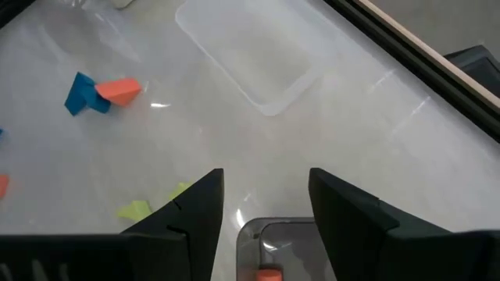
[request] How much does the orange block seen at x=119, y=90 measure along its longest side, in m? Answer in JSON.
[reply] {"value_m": 0.055}
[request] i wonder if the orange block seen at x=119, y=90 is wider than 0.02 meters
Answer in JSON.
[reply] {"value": true}
